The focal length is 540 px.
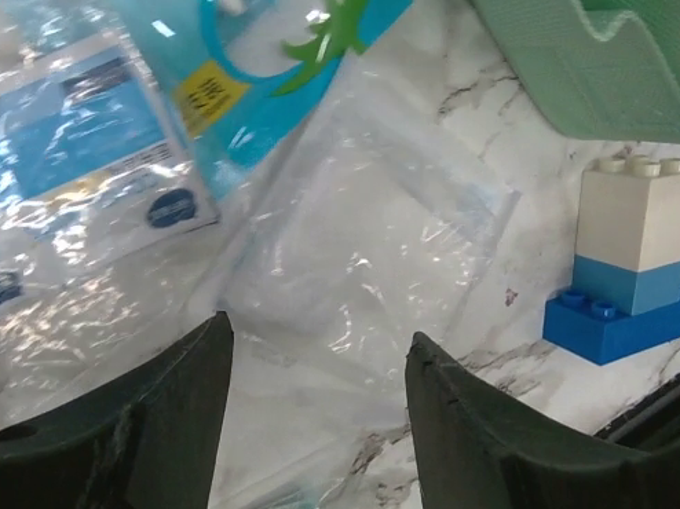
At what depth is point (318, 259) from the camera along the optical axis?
0.610 ft

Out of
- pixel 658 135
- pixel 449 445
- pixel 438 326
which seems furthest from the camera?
pixel 438 326

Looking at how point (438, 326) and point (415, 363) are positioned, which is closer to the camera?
point (415, 363)

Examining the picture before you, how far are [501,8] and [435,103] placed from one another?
42mm

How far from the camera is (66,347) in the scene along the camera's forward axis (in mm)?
155

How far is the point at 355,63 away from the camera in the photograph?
0.573ft

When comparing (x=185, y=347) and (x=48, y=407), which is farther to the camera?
(x=48, y=407)

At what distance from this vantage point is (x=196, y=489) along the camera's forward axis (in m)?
0.122

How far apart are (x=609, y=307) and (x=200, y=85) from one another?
7.20 inches

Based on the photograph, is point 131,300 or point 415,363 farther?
point 131,300

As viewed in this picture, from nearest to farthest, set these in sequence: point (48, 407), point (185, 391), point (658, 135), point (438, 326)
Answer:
1. point (185, 391)
2. point (48, 407)
3. point (658, 135)
4. point (438, 326)

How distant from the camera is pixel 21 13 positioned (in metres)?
0.128

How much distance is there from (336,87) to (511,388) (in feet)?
0.529

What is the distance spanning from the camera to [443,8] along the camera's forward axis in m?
0.185

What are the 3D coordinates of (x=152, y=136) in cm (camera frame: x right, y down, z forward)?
(-4.6, -2.9, 13.3)

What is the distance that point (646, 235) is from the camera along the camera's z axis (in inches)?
8.45

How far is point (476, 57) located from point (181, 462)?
165 millimetres

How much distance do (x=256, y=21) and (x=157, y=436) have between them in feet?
0.361

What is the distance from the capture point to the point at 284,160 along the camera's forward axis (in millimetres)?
170

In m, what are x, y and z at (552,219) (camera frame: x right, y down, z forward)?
(0.092, -0.015, 0.234)

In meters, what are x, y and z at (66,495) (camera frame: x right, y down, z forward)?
(-0.033, 0.029, 0.064)

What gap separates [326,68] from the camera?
6.45 inches

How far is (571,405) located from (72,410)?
252 millimetres
